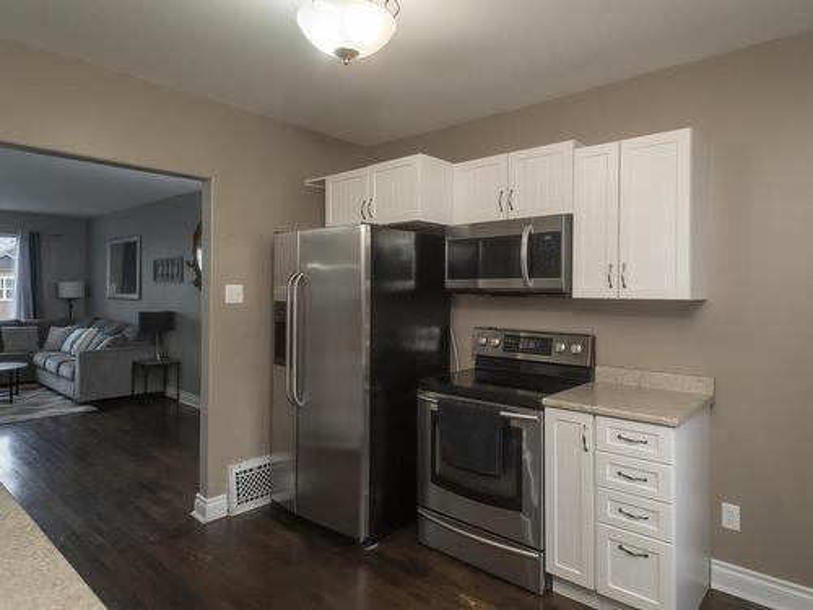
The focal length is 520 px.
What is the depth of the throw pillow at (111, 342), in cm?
620.7
